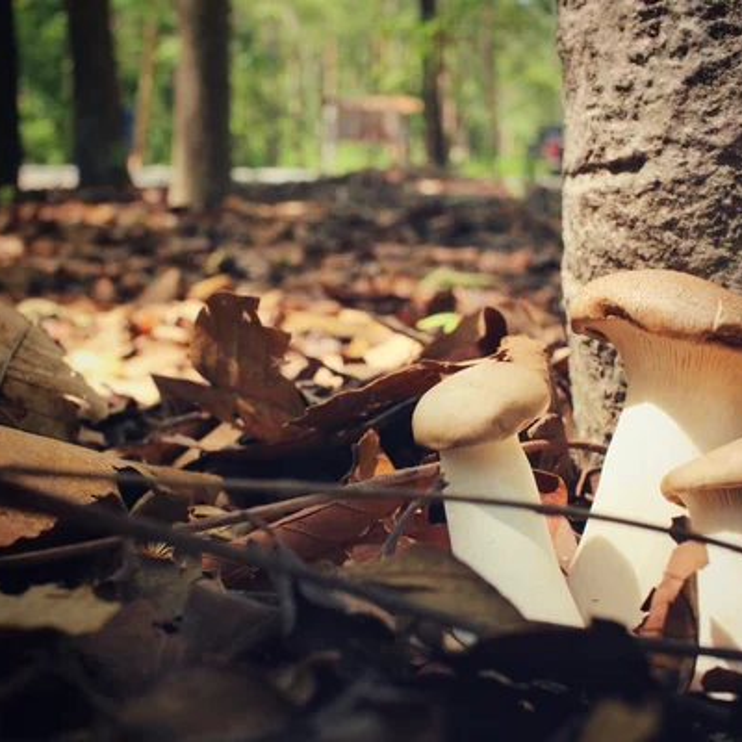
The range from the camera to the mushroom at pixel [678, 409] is forty-six centimetres.
